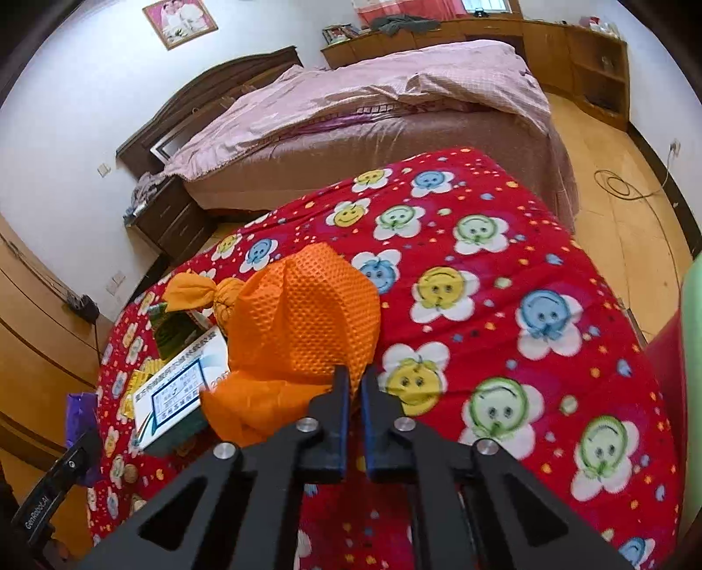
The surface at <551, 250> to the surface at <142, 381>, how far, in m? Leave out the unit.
0.293

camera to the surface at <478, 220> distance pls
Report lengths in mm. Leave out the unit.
159

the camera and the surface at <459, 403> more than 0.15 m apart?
no

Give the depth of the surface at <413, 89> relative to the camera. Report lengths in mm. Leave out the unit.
507

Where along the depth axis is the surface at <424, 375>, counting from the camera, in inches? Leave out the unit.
4.7

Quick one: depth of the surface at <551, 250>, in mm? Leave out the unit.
124

